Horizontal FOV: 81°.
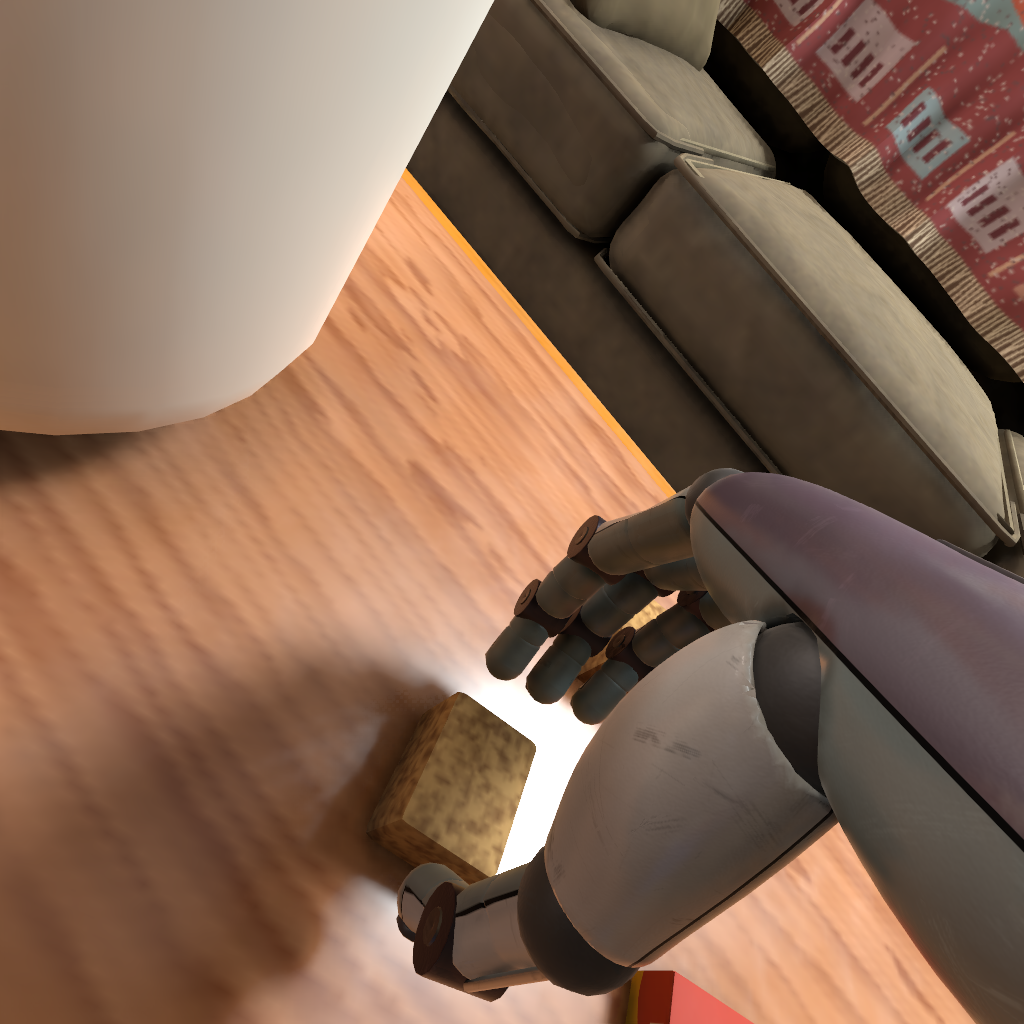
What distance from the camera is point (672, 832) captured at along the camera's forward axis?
0.079m

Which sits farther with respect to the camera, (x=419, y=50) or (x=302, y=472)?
(x=302, y=472)

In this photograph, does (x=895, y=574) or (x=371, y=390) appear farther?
(x=371, y=390)

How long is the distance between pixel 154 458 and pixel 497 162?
65.9 centimetres

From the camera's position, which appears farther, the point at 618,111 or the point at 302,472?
the point at 618,111

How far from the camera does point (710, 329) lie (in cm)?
61.6

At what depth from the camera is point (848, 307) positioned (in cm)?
59.7

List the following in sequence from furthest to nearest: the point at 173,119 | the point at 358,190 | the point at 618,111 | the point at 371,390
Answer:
1. the point at 618,111
2. the point at 371,390
3. the point at 358,190
4. the point at 173,119

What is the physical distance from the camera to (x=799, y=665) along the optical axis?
75mm

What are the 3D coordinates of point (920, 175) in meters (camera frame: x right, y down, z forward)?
(0.575, -0.473, 0.841)

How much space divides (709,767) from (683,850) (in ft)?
0.040

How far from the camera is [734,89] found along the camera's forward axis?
0.995m

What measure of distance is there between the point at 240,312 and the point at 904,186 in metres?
1.035

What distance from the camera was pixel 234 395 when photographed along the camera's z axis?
0.575 feet

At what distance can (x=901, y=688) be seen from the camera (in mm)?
62

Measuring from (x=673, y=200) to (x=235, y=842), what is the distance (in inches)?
25.24

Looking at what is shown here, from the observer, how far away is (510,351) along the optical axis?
37.2 centimetres

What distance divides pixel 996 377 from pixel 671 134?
71.7cm

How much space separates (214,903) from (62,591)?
0.095m

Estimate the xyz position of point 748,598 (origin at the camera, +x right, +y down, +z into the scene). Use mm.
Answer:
(37, 13, 93)

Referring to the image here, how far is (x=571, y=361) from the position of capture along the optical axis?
75.5cm

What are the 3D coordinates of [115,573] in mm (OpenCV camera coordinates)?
(-120, 19, 181)

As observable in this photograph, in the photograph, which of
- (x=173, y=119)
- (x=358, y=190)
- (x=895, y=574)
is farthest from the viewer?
(x=358, y=190)
